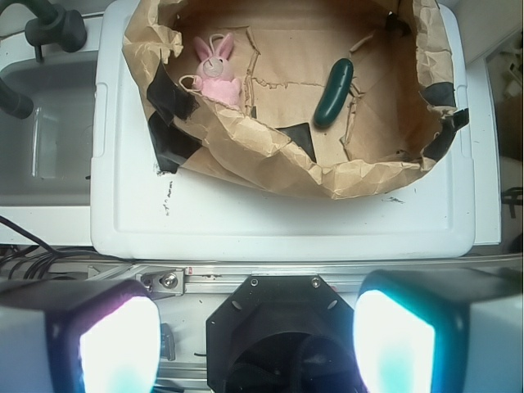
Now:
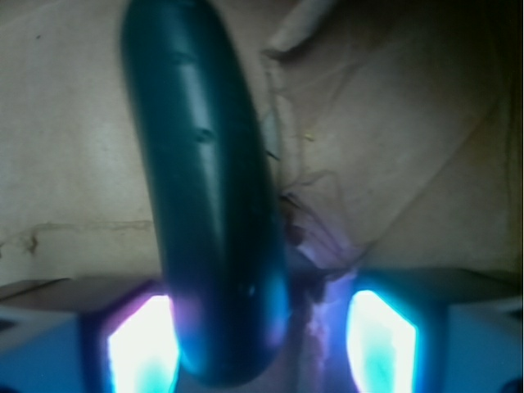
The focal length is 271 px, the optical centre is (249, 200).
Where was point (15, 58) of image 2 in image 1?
[283, 42]
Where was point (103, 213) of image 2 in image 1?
[306, 80]
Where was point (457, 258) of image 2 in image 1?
[383, 98]
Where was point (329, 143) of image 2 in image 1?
[357, 71]
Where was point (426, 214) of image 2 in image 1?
[376, 88]
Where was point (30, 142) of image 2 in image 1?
[288, 62]
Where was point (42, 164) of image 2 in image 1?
[291, 68]
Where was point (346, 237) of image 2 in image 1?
[359, 90]
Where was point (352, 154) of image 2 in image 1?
[361, 74]
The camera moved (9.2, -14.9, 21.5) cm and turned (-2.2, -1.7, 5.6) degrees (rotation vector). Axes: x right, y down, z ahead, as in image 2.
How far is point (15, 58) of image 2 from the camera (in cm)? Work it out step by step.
Match in image 1: (283, 42)
Lens distortion: too large to triangulate
Depth ≈ 6.6 cm
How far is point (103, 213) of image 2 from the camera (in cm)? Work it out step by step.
Match in image 1: (306, 80)
Lens distortion: small
Without the rotation = (306, 80) rotated by (2.2, 1.7, -5.6) degrees = (303, 61)
Shift in x = 303 − 103 = 200 px
Pixels from centre = 303 − 249 = 54 px
Depth = (focal length × move right − pixels from centre × move ahead) / shift = (271 × 9.2 − 54 × 21.5) / 200 = (2493.2 − 1161) / 200 = 1332.2 / 200 = 6.7 cm
